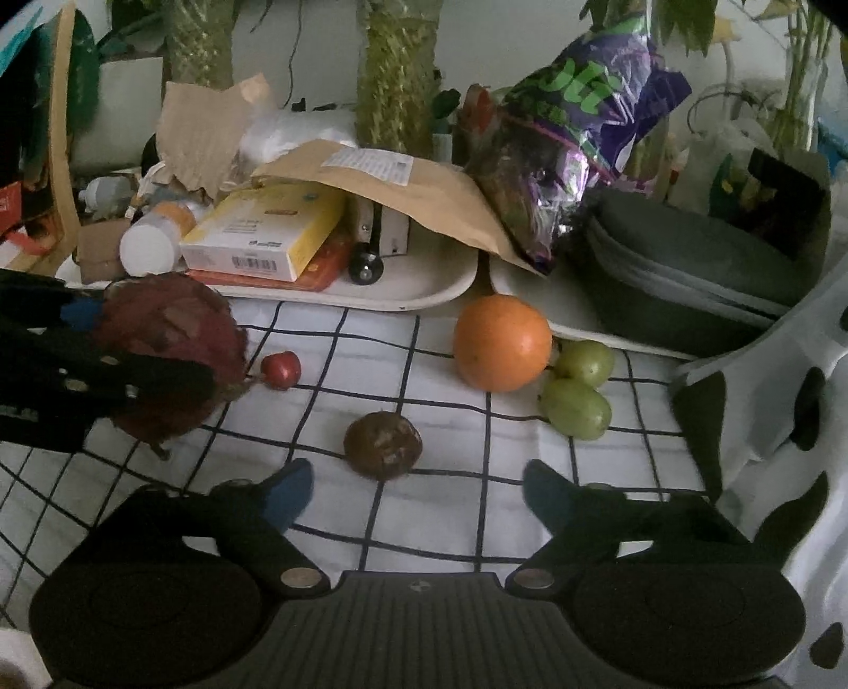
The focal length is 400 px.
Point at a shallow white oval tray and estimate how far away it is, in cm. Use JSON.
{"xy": [424, 294], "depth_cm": 26.3}
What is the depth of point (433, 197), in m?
0.241
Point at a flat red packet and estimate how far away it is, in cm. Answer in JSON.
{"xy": [318, 273], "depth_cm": 27.6}
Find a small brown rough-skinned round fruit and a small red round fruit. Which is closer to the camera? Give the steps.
Small brown rough-skinned round fruit: pixel (383, 445), depth ≈ 17.0 cm
Small red round fruit: pixel (281, 370), depth ≈ 20.5 cm
Comparison: 17.0 < 20.5
Closer: small brown rough-skinned round fruit
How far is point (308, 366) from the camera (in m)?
0.223
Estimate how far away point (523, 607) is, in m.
0.047
